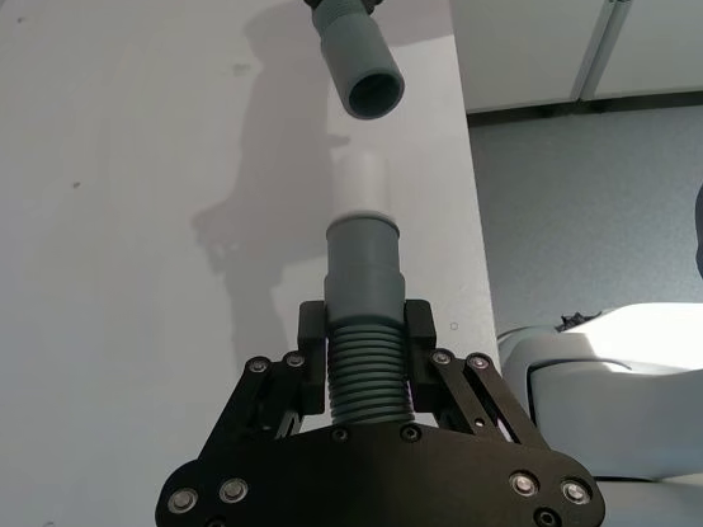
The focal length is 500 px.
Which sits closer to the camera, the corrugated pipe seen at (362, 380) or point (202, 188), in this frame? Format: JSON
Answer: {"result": "corrugated pipe seen at (362, 380)"}
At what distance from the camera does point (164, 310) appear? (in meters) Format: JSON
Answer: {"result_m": 0.321}
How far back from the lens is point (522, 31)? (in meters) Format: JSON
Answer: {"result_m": 1.286}
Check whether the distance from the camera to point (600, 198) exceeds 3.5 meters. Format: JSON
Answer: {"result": false}
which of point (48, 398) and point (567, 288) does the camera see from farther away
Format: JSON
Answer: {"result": "point (567, 288)"}
